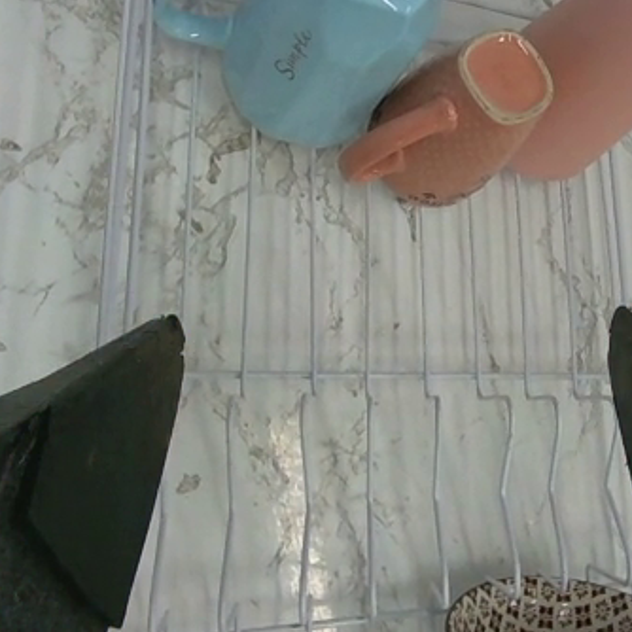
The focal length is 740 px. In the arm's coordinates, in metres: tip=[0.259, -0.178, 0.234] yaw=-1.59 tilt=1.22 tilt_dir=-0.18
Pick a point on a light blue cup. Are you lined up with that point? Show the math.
Light blue cup: pixel (339, 10)
Going straight down, the gripper lands at: (201, 414)
Offset right in the picture ≈ 0.017 m
Offset up in the picture ≈ 0.140 m
Picture right, in the arm's axes = (cos(yaw), sin(yaw)) = (cos(-1.59), sin(-1.59)) = (-0.019, -1.000)
Picture up, in the arm's axes = (-sin(yaw), cos(yaw)) = (1.000, -0.019)
Move = offset right × picture right + offset up × picture up = 0.017 × (-0.019, -1.000) + 0.140 × (1.000, -0.019) = (0.140, -0.020) m
New position = tip + move = (0.259, -0.178) + (0.140, -0.020) = (0.399, -0.198) m
Distance to move = √(0.140² + (-0.020)²) = 0.141 m
Lined up (within 0.02 m)? 0.141 ≥ 0.02, so no
